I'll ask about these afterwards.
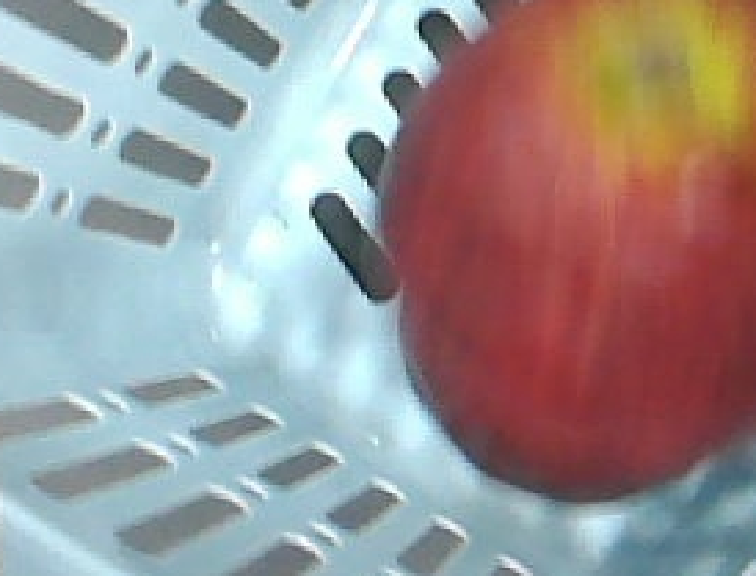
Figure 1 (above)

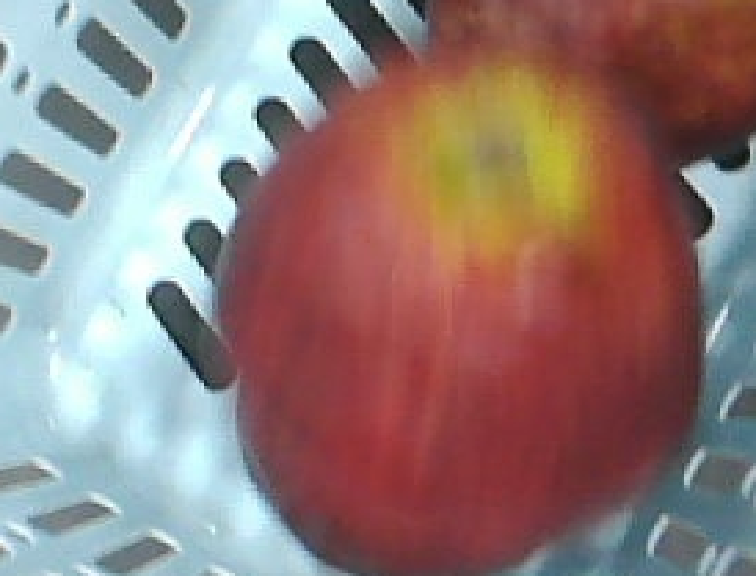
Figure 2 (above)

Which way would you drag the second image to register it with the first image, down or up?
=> Up.
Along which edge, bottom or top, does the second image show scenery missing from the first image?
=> Top.
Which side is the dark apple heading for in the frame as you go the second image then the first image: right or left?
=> Right.
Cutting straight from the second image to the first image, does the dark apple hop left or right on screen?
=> Right.
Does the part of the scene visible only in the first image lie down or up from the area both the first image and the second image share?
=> Down.
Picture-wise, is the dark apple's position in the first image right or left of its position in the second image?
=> Right.
